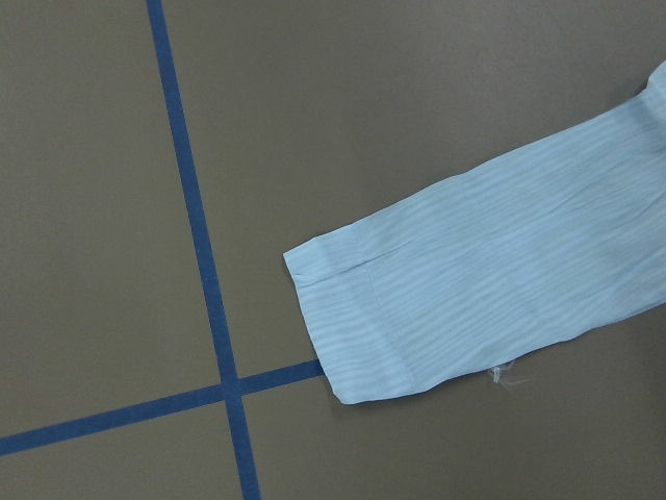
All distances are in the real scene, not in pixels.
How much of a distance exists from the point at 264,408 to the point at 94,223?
0.15 m

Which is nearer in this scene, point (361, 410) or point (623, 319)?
point (361, 410)

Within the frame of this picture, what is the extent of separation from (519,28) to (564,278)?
18.3 cm

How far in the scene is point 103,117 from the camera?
1.025 feet

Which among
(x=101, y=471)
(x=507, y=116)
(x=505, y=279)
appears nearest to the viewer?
(x=101, y=471)

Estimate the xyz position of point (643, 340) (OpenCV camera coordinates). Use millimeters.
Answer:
(205, 58, 319)

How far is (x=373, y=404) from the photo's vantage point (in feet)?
0.97

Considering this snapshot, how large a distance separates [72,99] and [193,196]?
0.334 feet

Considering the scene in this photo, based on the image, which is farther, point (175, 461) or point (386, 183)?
point (386, 183)

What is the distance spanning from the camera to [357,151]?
323mm

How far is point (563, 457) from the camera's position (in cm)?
30.1

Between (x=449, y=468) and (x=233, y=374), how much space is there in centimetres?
14.3

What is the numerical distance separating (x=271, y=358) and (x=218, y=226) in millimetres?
89

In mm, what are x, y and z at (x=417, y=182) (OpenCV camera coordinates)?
(56, -47, 324)

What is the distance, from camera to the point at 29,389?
0.28 m

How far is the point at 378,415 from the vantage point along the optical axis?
0.30 metres

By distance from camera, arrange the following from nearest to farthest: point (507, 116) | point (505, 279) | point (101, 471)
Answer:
point (101, 471) → point (505, 279) → point (507, 116)

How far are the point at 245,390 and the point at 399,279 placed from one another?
11.7cm

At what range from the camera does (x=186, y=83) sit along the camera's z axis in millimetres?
321

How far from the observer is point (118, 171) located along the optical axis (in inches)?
12.10

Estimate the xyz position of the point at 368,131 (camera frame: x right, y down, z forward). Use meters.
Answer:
(0.024, -0.082, 0.327)

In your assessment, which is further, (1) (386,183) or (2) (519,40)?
(2) (519,40)

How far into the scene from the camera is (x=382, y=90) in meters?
0.33
